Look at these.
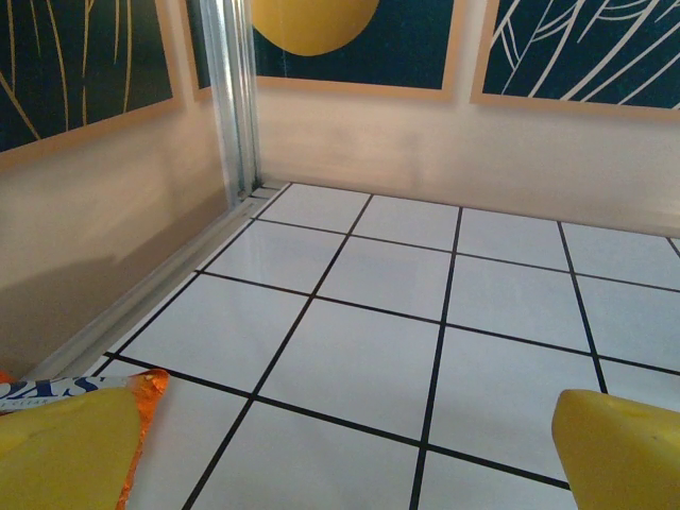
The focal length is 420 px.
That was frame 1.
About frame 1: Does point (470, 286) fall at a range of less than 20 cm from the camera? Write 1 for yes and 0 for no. 0
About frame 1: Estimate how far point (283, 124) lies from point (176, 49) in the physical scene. Approximately 14.5 cm
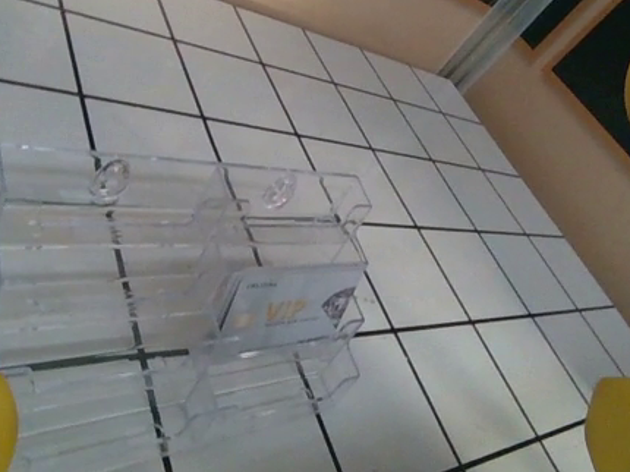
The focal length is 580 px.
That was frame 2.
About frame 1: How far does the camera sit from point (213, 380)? Approximately 25.3 cm
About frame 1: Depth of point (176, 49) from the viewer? Approximately 40.9 cm
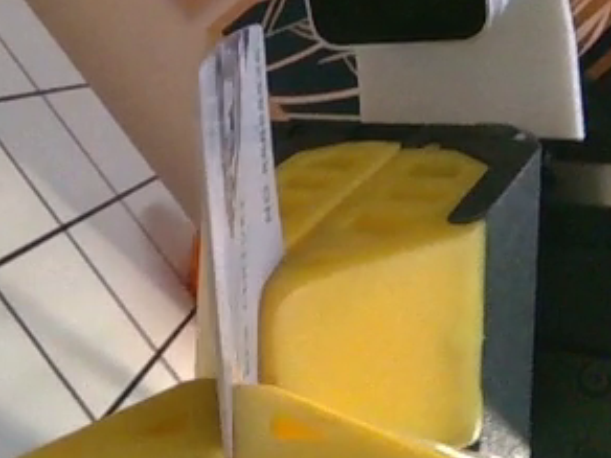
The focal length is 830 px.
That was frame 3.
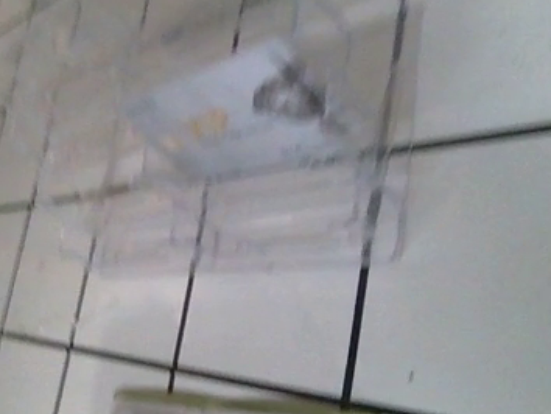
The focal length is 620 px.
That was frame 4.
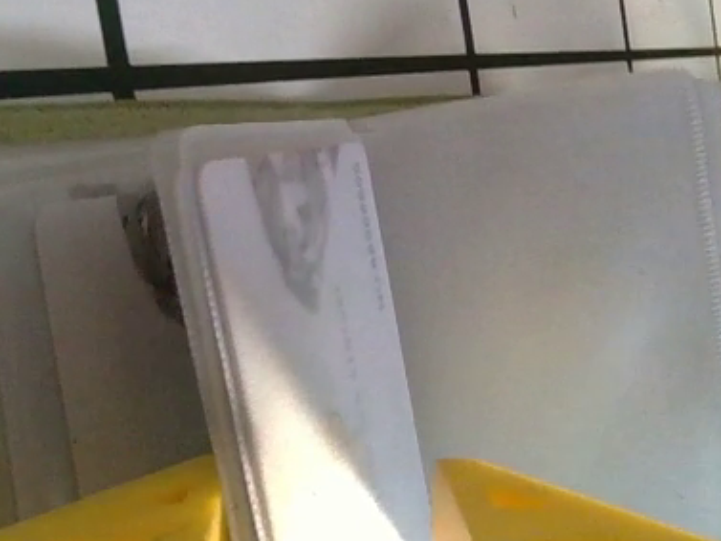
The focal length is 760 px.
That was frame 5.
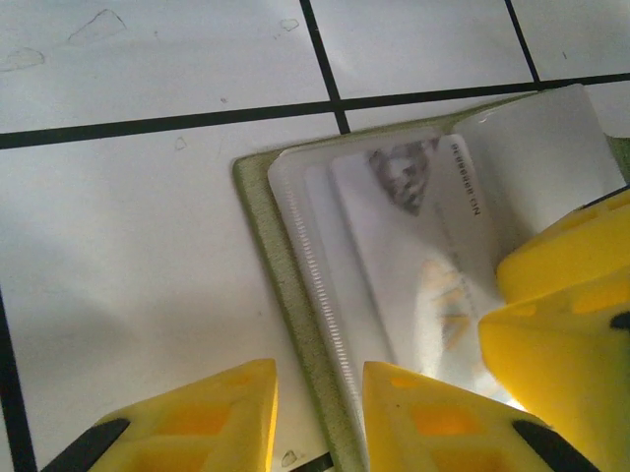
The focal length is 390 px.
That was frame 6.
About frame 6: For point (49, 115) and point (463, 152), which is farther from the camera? Point (463, 152)
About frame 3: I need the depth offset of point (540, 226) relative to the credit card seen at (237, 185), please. Approximately 8.2 cm
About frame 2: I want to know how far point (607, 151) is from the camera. Approximately 75.9 cm
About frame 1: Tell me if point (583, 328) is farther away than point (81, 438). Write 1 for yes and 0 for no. 1
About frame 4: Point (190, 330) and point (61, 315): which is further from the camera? Point (61, 315)
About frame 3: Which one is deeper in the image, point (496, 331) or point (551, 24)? Point (551, 24)
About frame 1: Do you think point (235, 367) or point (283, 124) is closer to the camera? Point (235, 367)
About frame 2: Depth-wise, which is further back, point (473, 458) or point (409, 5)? Point (409, 5)
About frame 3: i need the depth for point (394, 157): Approximately 15.9 cm
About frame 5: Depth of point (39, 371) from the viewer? Approximately 9.7 cm
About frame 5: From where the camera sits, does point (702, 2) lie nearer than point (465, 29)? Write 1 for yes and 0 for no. 0
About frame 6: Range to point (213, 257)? Approximately 10.4 cm
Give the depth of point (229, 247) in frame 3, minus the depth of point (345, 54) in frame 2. -60.9 cm
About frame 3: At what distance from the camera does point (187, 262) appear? Approximately 64.7 cm
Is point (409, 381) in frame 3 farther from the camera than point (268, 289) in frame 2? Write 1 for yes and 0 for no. 0
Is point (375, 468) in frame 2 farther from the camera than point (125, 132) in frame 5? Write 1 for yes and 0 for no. 1
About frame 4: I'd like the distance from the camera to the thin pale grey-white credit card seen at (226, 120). Approximately 24.2 cm
